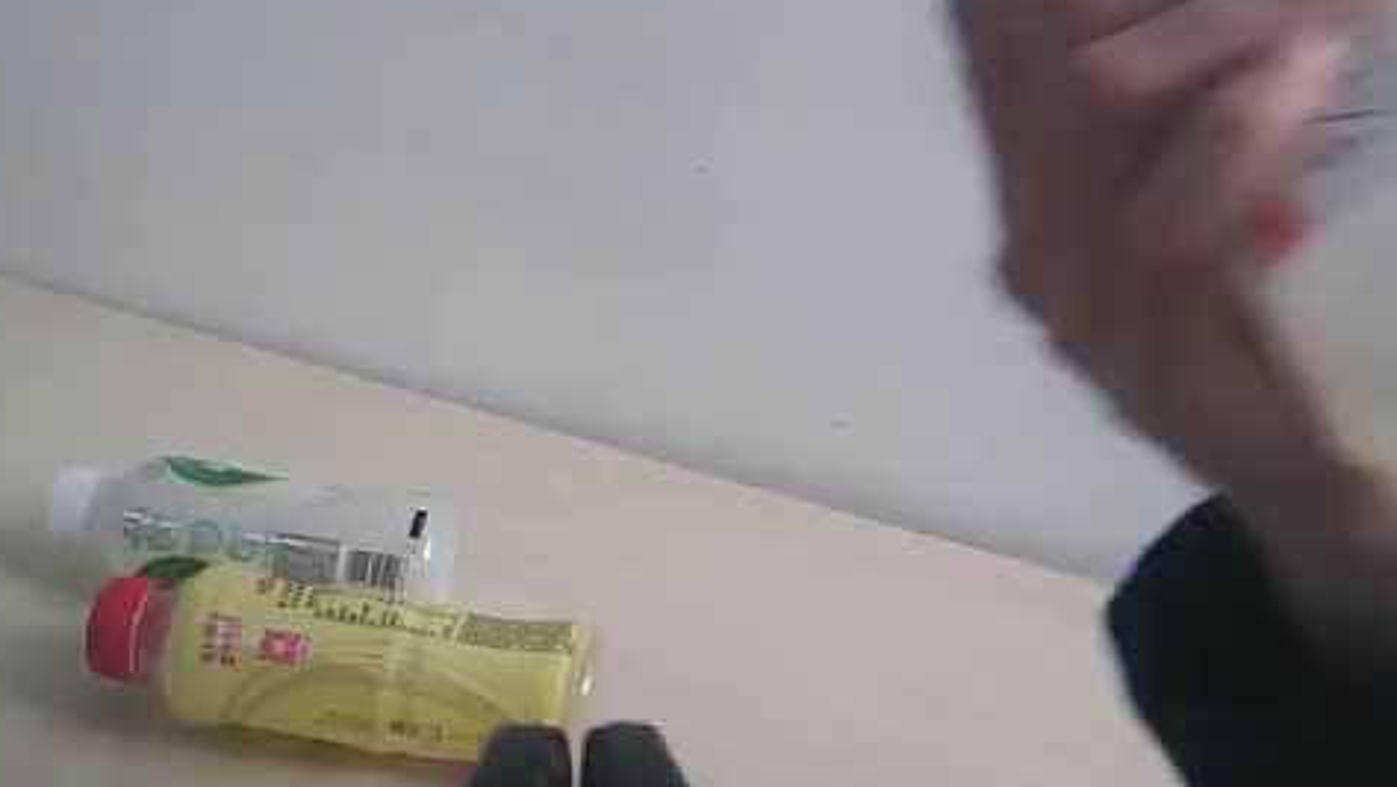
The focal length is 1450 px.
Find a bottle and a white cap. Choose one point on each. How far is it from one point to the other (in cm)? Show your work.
Bottle: at (175, 514), depth ≈ 61.8 cm
White cap: at (78, 484), depth ≈ 64.1 cm
Gap across the image ≈ 5.0 cm
Depth gap = 64.1 − 61.8 = 2.3 cm
Distance = √(gap across the image² + depth gap²) = √(5.0² + 2.3²) = 5.5 cm
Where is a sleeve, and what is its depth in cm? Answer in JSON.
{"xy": [1348, 785], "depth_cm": 28.6}
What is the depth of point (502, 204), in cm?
79.0
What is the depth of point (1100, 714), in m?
0.639
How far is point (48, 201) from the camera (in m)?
0.912
